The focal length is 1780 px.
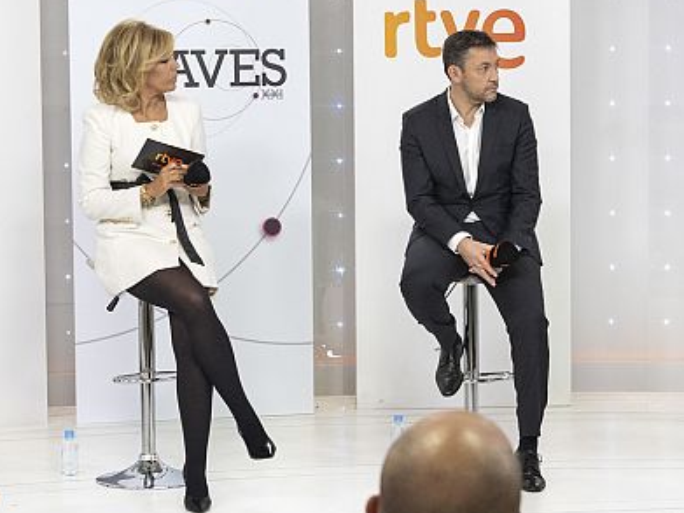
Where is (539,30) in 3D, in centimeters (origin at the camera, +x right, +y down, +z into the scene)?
(76, -87, 700)

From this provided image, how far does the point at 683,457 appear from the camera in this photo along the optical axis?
6266 millimetres

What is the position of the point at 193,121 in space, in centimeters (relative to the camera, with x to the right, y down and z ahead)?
(-49, -44, 584)

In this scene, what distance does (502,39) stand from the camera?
6988 millimetres

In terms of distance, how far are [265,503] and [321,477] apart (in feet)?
1.32

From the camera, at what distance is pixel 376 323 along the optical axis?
704 cm

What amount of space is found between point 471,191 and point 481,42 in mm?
505

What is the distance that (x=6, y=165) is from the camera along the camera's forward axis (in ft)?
22.1

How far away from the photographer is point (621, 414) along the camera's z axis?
7.10 meters

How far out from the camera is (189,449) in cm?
551

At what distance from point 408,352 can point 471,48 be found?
153 cm

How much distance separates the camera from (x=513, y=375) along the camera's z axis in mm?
5970

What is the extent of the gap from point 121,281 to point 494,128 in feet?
4.55

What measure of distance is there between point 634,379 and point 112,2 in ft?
8.96

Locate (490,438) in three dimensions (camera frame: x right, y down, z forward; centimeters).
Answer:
(16, 20, 197)

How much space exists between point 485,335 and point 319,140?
110cm

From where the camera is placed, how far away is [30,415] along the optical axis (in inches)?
270

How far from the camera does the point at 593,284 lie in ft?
25.1
